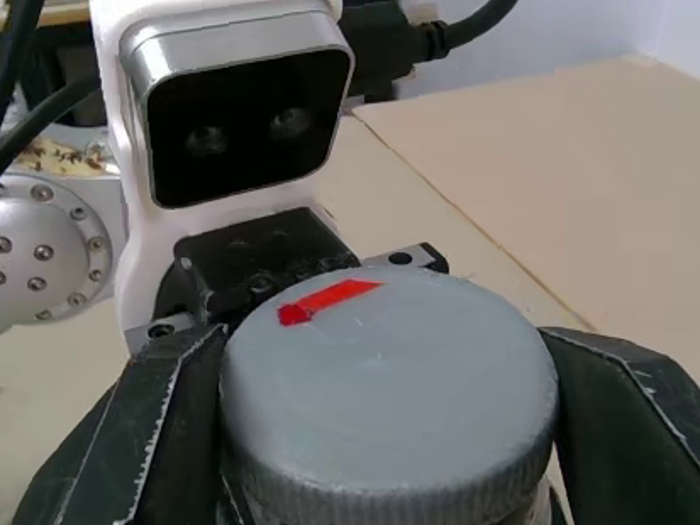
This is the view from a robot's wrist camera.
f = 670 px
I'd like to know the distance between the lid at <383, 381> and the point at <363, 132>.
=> About 59.9 cm
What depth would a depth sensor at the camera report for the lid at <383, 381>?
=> About 8.8 cm
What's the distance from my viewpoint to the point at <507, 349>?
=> About 9.4 cm
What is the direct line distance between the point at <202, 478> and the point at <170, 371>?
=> About 1.4 cm
